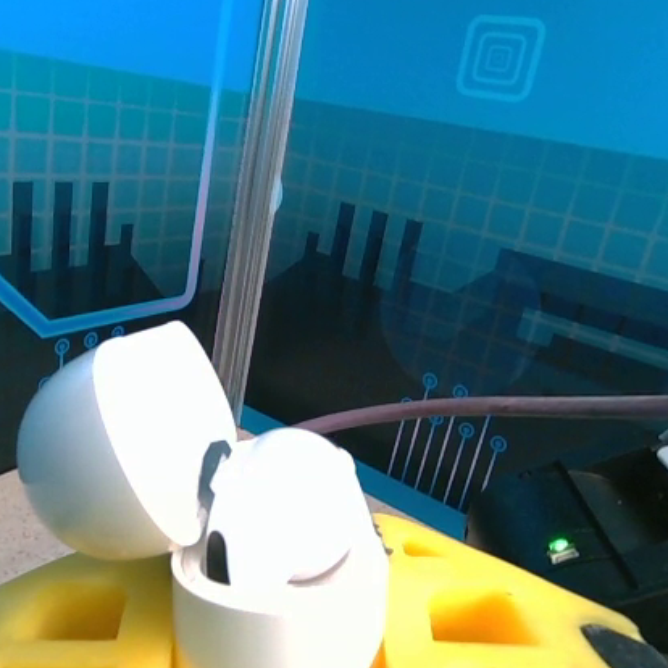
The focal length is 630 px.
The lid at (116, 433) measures 1.9 centimetres across.
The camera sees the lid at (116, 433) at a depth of 5.3 centimetres.
